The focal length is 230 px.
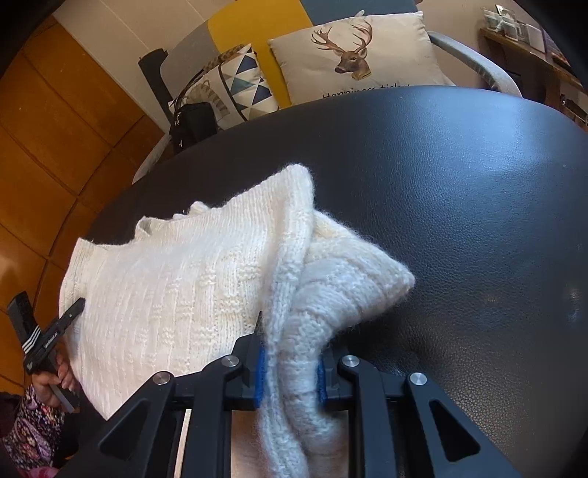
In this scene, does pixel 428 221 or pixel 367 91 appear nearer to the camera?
pixel 428 221

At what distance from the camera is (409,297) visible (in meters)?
0.115

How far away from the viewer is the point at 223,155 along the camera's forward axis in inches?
11.83

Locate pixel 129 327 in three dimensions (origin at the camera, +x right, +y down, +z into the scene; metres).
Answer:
(-0.143, 0.063, 0.157)

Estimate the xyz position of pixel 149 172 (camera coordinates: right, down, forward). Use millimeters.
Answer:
(-390, -232, 506)

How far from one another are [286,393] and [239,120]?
2.855 feet

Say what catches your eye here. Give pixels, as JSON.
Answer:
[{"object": "wooden wall", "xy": [55, 128]}]

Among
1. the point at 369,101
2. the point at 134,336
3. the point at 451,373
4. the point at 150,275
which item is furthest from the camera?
the point at 369,101

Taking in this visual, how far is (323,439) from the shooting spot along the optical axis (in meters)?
0.071

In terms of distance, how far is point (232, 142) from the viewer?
314mm

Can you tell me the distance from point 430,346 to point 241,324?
106mm

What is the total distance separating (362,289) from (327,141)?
18.0cm

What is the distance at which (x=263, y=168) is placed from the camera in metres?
0.234

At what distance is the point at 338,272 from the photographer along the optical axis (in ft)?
0.355

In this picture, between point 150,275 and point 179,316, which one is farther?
point 150,275

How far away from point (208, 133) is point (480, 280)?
867mm

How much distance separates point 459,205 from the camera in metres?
0.124

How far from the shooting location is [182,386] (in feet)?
0.220
